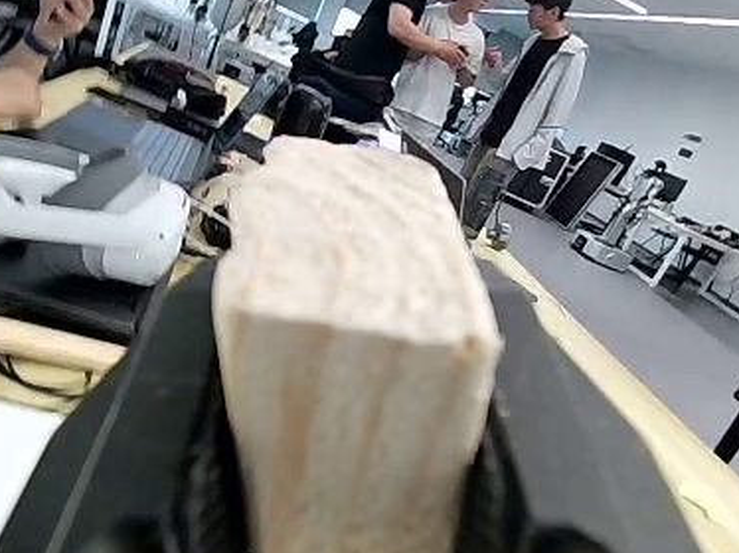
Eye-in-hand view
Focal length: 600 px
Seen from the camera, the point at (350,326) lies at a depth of 0.058 meters.
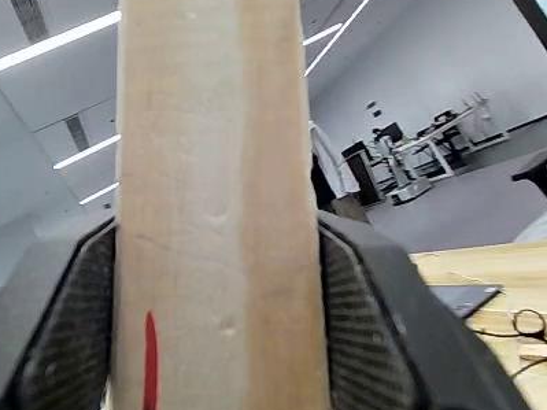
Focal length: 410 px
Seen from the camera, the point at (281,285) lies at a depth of 0.077 meters.
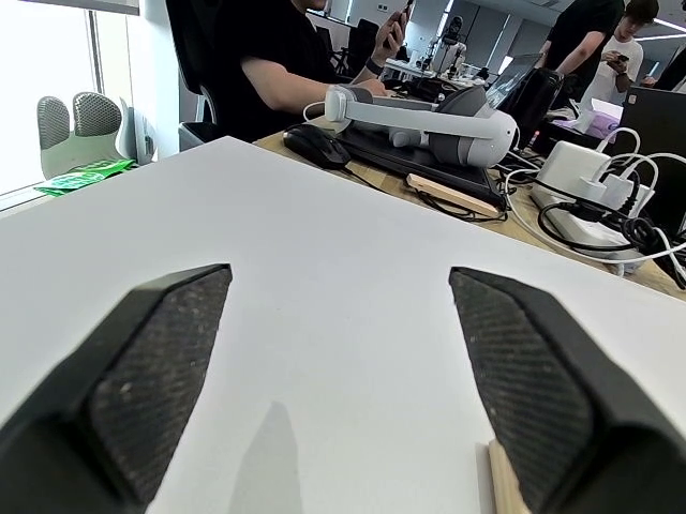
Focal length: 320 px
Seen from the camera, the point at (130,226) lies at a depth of 0.236 meters.
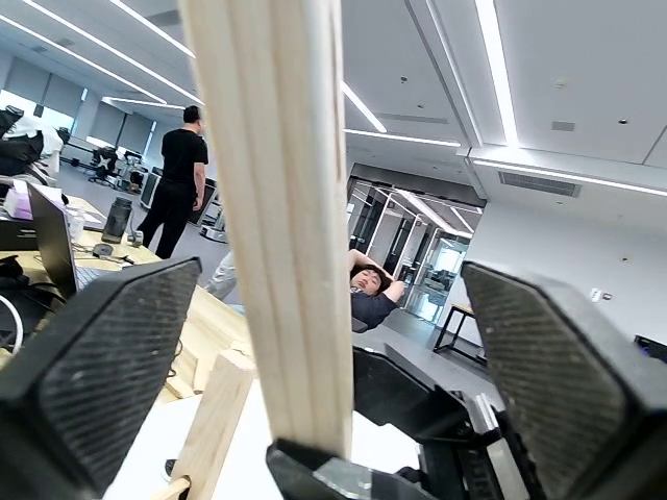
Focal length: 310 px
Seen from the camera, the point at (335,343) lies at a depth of 0.088 meters.
